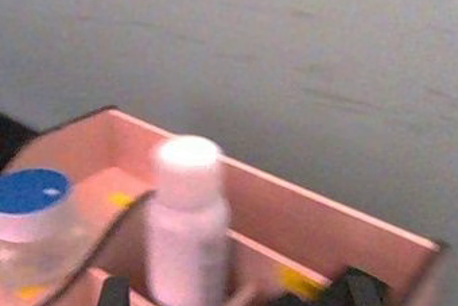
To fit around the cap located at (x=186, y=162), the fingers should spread 1.3 in.
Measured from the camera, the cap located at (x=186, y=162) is 10.2 in away.
